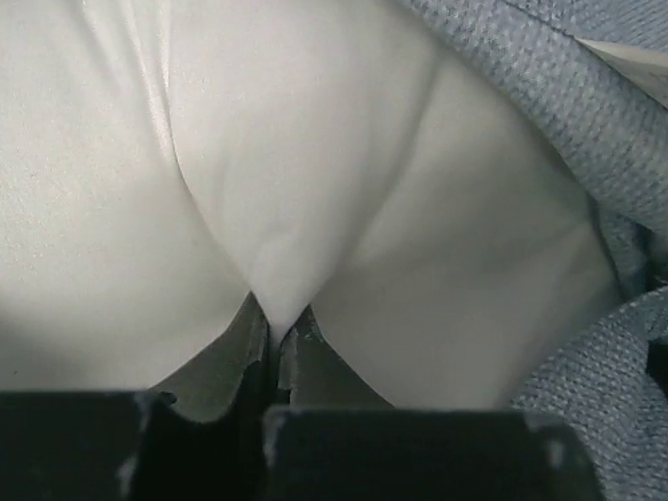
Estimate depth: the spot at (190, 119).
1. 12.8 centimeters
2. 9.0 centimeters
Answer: 1. 12.8 centimeters
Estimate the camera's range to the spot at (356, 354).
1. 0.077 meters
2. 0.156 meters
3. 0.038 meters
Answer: 2. 0.156 meters
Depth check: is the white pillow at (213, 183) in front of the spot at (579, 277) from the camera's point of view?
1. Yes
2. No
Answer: 1. Yes
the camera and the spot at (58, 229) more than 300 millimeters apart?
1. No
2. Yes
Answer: 1. No
